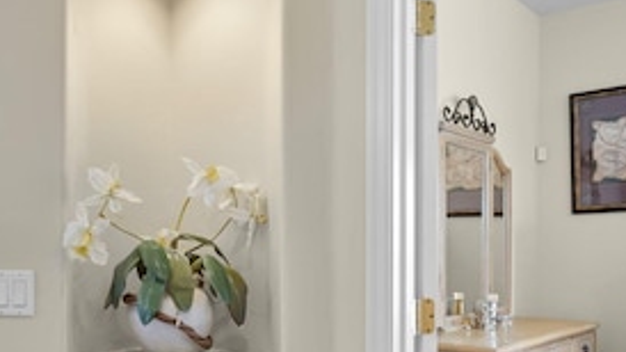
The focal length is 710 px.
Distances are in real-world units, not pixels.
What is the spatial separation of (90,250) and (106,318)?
339 millimetres

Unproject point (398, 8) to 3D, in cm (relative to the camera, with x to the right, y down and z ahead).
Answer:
(17, -36, 169)

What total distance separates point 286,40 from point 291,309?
0.64 meters

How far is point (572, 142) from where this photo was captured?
4.85 meters

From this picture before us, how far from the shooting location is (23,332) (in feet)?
5.02

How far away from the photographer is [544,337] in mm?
3587

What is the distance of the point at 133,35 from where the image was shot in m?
1.98

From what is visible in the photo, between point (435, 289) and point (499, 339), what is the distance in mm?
1790

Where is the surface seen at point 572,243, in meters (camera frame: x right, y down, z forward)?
(1.53, 0.44, 4.80)

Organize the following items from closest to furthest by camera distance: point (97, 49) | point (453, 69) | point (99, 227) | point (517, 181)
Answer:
point (99, 227)
point (97, 49)
point (453, 69)
point (517, 181)

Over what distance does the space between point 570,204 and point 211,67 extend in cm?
337

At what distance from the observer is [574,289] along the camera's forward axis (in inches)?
188

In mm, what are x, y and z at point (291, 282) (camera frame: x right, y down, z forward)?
(-54, 250, 1678)

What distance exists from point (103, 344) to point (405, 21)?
108 centimetres

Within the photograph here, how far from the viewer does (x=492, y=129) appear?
4271mm

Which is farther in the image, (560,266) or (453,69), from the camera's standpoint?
(560,266)

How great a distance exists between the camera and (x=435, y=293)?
1740 millimetres

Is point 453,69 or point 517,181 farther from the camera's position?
point 517,181

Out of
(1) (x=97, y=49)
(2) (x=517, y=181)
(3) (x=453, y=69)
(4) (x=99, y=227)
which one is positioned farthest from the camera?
(2) (x=517, y=181)

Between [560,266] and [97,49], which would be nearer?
[97,49]

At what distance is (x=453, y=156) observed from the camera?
12.8ft

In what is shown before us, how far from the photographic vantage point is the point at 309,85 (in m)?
1.74

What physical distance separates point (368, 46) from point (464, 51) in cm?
248
